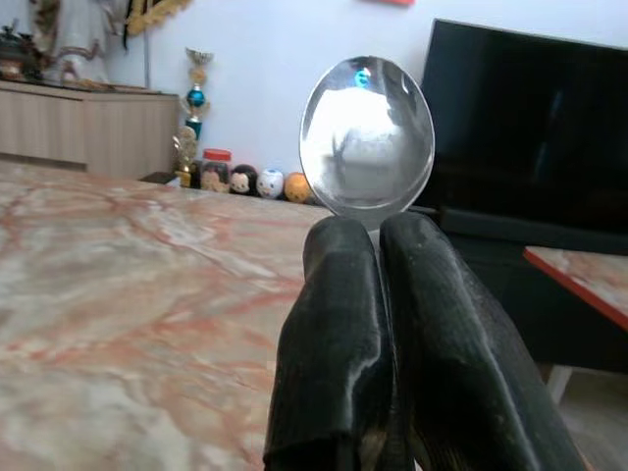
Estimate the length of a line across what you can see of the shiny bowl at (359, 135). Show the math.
Real size ≈ 4.2 cm
Edge pixels: (306, 109), (431, 171)
Size in pixels = sqrt((431 - 306)^2 + (171 - 109)^2) = 140 px
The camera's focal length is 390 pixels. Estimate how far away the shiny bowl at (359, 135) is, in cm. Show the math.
Distance from the camera = focal length * real size / size in pixels = 390 * 4.2 / 140 = 11.7 cm
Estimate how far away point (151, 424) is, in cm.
26.8
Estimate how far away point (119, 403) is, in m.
0.281
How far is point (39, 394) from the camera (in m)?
0.279
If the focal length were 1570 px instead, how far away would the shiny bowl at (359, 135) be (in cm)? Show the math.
Distance from the camera = focal length * real size / size in pixels = 1570 * 4.2 / 140 = 47.1 cm
